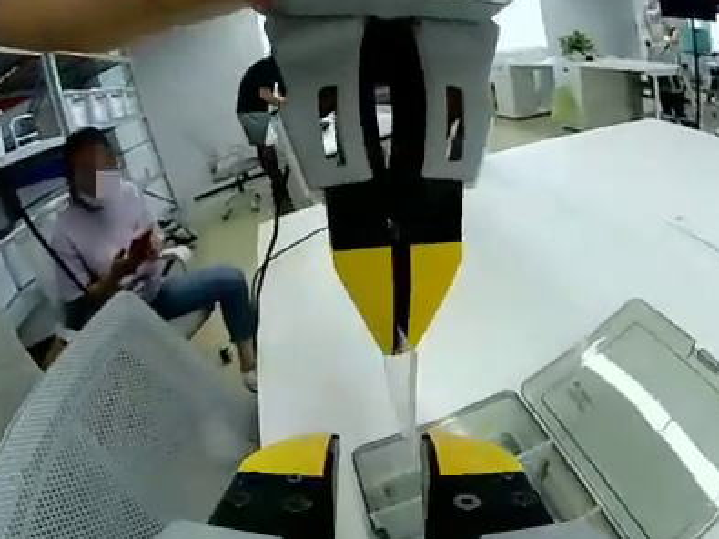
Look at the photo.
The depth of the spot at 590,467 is 17.9 cm.
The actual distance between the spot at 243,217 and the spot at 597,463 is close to 354.9 cm.
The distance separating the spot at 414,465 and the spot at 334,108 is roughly 23.6 cm.
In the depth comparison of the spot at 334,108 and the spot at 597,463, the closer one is the spot at 334,108.
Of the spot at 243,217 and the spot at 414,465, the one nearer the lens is the spot at 414,465.
